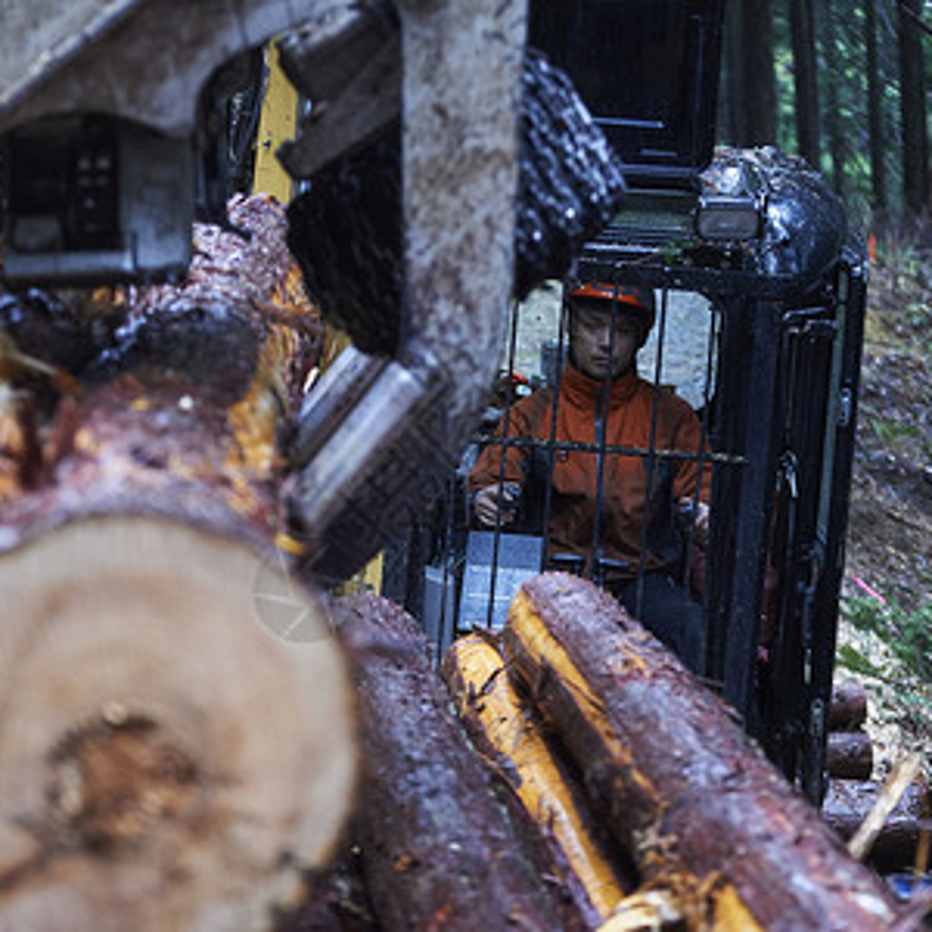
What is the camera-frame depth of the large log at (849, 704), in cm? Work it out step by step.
Edges: (847, 683), (847, 730)
Physical size parallel to the image plane ≈ 19.2 cm
Size in the image = 730 − 683 = 47 px
Focal length ≈ 1530 px
Distance = focal length × physical size ÷ size in the image = 1530 × 19.2 ÷ 47 = 625.0 cm
